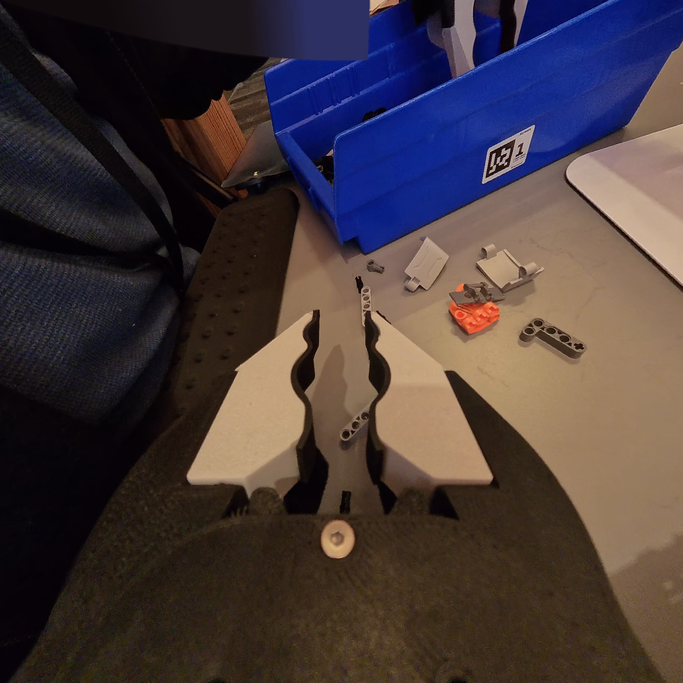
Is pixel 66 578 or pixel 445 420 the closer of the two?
pixel 445 420

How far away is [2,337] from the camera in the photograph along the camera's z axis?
132 mm

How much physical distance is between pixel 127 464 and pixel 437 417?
208mm

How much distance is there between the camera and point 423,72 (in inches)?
13.10

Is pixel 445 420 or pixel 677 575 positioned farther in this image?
pixel 677 575

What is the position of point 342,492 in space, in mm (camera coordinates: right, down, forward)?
(1, 86, 163)

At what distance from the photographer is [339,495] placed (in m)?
0.163

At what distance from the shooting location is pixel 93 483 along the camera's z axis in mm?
164

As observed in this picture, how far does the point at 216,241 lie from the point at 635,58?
369 mm

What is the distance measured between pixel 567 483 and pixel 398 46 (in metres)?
0.425

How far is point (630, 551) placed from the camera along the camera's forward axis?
0.122 meters

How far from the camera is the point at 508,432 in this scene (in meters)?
0.074

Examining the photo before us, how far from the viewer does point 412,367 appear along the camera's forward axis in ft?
0.313

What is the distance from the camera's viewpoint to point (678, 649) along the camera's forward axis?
10.5 cm

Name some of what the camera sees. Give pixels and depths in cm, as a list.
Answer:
- grey beam (354,425): 17.8 cm
- table (554,425): 15.4 cm

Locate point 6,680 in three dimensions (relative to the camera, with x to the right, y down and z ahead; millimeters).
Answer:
(-174, 176, 149)

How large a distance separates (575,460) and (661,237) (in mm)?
167
